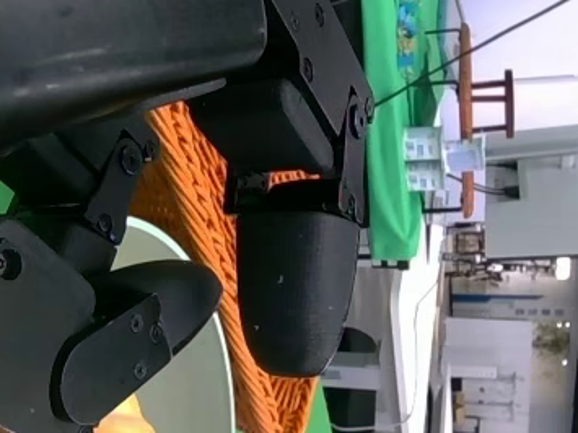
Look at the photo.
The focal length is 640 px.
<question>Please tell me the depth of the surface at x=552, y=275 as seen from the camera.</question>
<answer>approximately 5.89 m</answer>
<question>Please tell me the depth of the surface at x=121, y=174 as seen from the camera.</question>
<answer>approximately 0.12 m</answer>
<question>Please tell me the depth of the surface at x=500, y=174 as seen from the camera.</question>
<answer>approximately 1.45 m</answer>
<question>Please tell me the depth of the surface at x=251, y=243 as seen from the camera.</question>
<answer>approximately 0.14 m</answer>
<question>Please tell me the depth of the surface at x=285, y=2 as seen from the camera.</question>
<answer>approximately 0.12 m</answer>
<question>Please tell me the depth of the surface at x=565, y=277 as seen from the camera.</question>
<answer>approximately 5.84 m</answer>
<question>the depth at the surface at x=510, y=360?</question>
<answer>approximately 5.84 m</answer>
